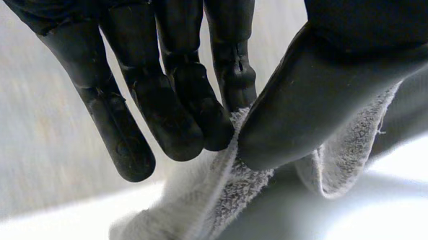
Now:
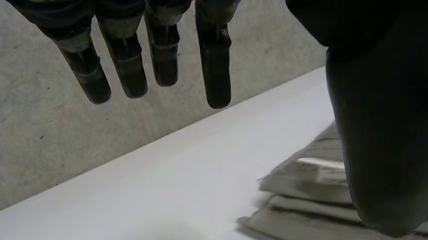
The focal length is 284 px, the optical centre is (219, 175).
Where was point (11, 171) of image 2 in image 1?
[70, 177]
